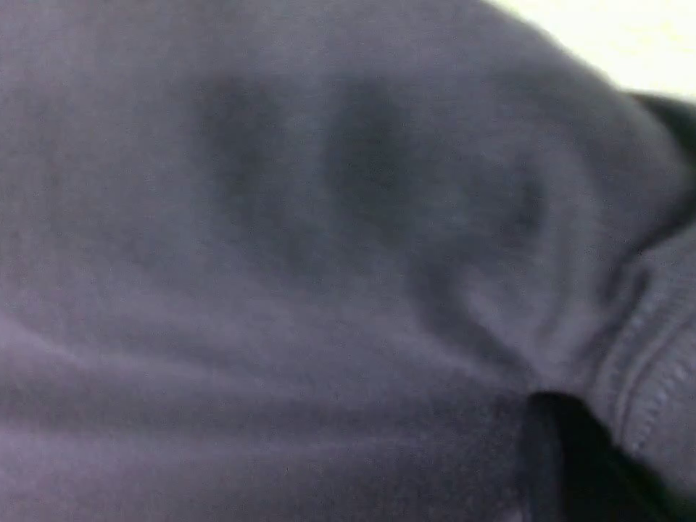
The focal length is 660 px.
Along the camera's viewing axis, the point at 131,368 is 143mm out.
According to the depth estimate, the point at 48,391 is 145mm from the camera.
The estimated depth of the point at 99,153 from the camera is 140mm.
